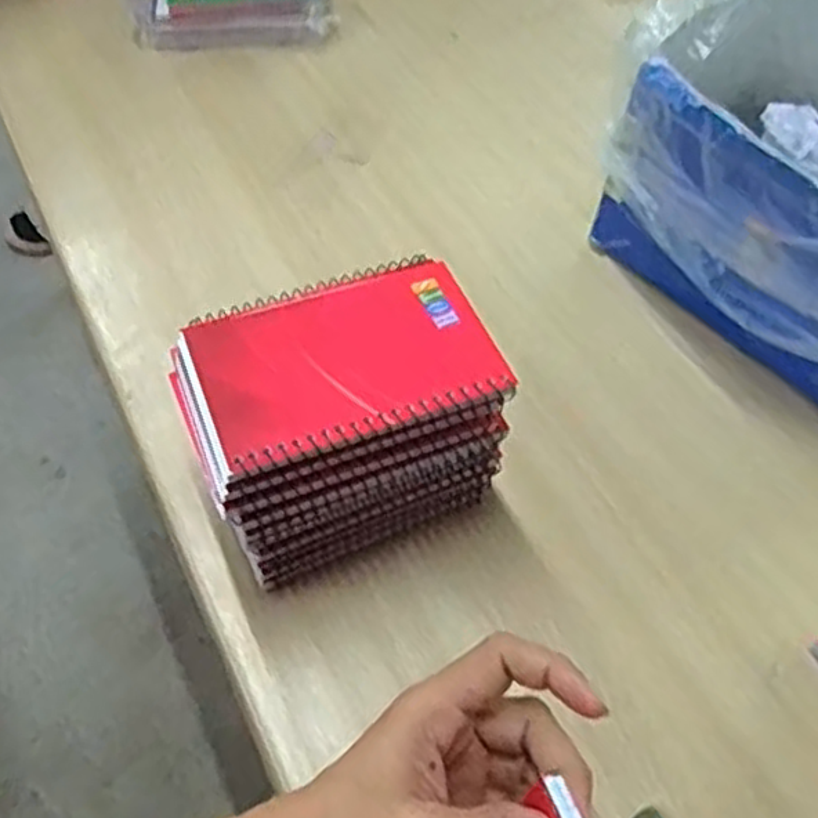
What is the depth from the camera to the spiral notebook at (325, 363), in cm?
40.6
